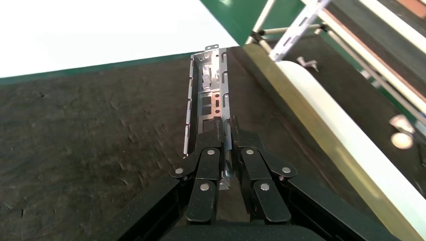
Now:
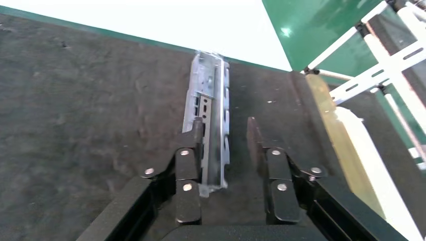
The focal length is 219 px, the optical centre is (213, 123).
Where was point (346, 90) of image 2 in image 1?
[283, 45]
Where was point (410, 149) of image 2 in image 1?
[362, 72]
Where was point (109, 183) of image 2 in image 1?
[123, 180]
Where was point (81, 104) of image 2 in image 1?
[77, 134]
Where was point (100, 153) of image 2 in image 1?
[108, 163]
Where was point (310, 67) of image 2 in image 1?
[255, 30]
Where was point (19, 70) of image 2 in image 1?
[19, 126]
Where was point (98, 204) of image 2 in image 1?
[123, 196]
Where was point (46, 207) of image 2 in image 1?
[88, 210]
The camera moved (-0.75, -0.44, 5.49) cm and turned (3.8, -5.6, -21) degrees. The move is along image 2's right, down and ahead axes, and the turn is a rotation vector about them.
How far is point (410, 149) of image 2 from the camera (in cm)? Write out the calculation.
Match in image 1: (362, 72)
Lens distortion: small
Without the rotation = (362, 72) rotated by (-3.8, 5.6, 21) degrees = (401, 148)
Shift in x = 401 − 410 = -9 px, too small to triangulate
Depth by eye ≈ 126.4 cm
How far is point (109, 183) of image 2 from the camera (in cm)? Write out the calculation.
Match in image 1: (123, 180)
Lens distortion: small
Without the rotation = (123, 180) rotated by (-3.8, 5.6, 21) degrees = (129, 161)
Shift in y = 161 − 183 = -22 px
Pixels from centre = 161 − 123 = 38 px
Depth = (focal length × move down − pixels from centre × move ahead) ÷ shift = (219 × (-0.44) − 38 × 5.49) ÷ (-22) = (-96.36 − 208.62) ÷ (-22) = -304.98 ÷ (-22) = 13.9 cm
